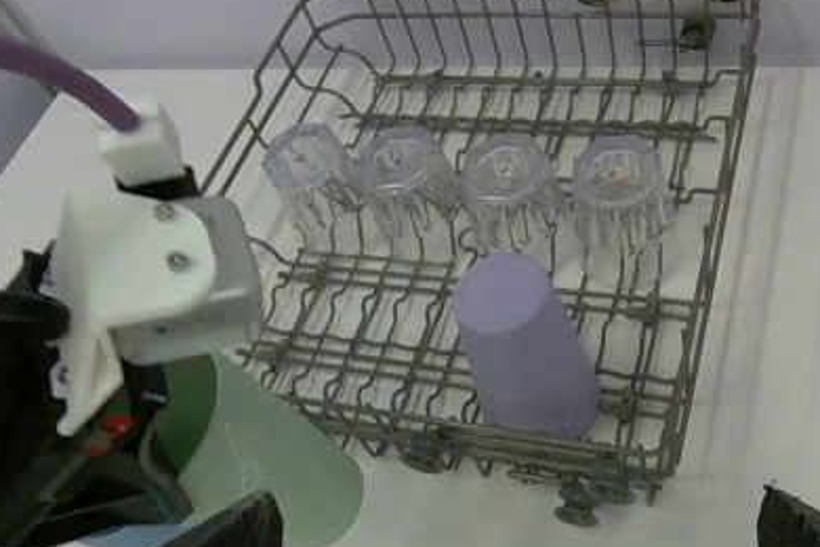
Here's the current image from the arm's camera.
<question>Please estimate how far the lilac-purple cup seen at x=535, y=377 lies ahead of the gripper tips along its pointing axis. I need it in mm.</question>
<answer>Estimated 258 millimetres.</answer>
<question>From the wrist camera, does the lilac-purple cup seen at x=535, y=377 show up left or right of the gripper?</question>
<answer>Right, no doubt.</answer>
